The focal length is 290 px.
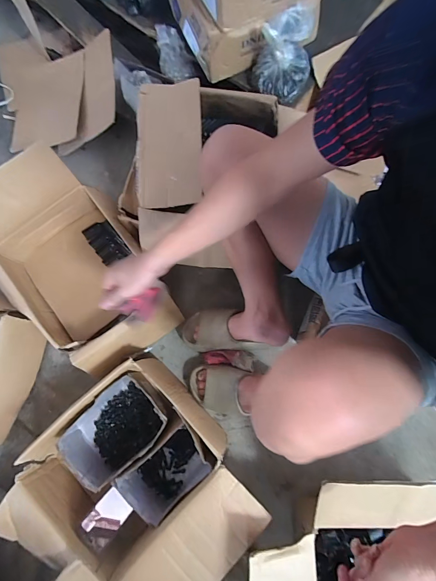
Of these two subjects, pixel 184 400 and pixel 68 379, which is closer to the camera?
pixel 184 400

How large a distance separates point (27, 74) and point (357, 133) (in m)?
1.21

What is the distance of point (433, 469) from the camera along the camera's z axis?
69.4 centimetres

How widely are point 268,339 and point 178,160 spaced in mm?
442

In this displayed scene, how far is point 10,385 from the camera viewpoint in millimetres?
707

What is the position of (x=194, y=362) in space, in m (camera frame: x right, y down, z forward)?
(-0.061, 0.186, 0.756)

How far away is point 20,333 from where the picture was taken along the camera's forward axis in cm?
71.2

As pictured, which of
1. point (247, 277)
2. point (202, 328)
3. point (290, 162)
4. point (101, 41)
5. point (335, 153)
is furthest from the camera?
point (101, 41)

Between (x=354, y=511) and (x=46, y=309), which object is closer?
(x=354, y=511)

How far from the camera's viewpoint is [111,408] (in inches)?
28.40

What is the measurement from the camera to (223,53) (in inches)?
27.61

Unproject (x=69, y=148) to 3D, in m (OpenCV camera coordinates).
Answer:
(-0.451, -0.430, 0.885)

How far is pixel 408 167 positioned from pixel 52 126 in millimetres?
1050

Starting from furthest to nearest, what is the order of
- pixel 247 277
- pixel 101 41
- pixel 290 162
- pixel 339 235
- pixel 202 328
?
1. pixel 101 41
2. pixel 202 328
3. pixel 247 277
4. pixel 339 235
5. pixel 290 162

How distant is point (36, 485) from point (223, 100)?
36.13 inches

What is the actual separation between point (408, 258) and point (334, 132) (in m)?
0.25

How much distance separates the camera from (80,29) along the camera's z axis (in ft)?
2.91

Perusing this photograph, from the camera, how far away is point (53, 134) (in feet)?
3.16

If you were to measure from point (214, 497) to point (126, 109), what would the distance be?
1.01 metres

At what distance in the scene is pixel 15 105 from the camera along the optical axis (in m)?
1.00

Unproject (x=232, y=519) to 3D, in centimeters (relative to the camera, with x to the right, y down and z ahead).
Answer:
(2.8, 44.5, 56.6)

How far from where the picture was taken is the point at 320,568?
1.856 feet

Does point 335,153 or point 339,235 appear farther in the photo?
point 339,235
